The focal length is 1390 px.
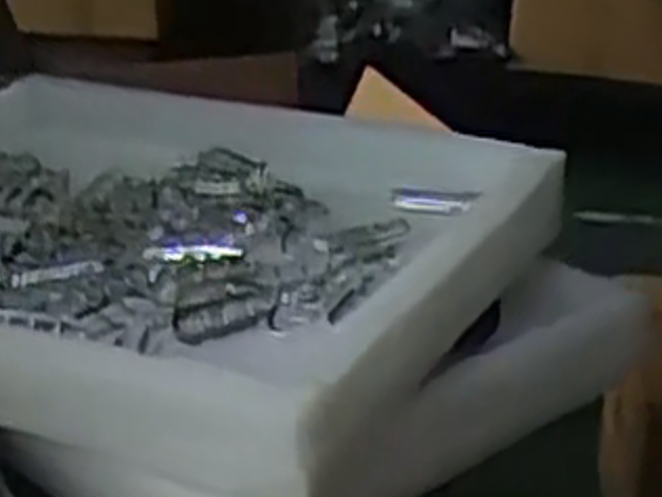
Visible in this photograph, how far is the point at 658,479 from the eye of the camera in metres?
1.480

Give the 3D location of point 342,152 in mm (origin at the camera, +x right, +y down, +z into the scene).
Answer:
(6, -50, 723)

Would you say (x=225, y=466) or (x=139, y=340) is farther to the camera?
(x=139, y=340)

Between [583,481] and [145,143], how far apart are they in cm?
82.6

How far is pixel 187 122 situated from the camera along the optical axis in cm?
78.0

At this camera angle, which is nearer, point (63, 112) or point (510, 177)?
point (510, 177)

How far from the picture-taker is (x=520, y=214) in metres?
0.658

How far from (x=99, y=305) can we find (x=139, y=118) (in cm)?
20.7

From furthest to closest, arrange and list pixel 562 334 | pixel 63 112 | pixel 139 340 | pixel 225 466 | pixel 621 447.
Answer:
pixel 621 447 → pixel 63 112 → pixel 562 334 → pixel 139 340 → pixel 225 466

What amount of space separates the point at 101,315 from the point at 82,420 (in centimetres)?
6.6

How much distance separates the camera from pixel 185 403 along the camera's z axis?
1.704 ft

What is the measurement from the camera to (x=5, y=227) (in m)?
0.689

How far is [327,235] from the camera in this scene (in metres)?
0.664

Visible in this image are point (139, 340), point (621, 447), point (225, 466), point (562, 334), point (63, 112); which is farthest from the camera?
point (621, 447)

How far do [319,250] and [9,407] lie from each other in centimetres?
16.3

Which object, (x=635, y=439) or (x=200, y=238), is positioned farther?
(x=635, y=439)

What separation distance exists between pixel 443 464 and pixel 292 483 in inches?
4.87

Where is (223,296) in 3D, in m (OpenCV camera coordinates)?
(-0.047, 0.021, 0.609)

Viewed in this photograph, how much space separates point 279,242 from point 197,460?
15.4 cm

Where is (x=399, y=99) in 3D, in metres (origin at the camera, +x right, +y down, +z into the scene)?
(0.075, -0.165, 1.553)

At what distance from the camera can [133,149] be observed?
795mm

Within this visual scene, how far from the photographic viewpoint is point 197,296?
605mm

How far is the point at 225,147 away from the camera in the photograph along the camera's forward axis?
2.522ft
